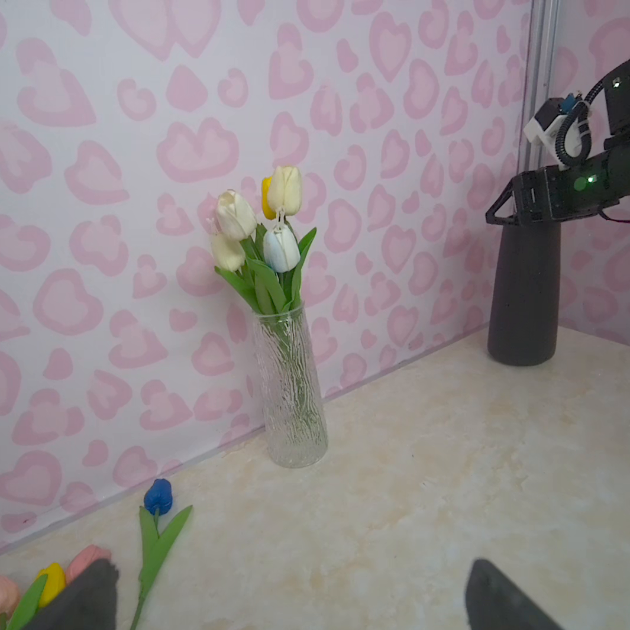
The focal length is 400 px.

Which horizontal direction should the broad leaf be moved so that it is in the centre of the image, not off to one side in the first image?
right
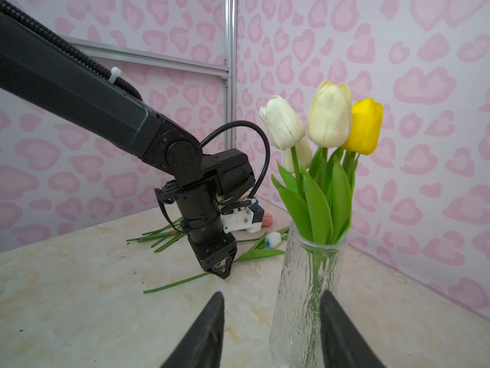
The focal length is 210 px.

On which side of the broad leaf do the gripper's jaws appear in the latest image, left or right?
left
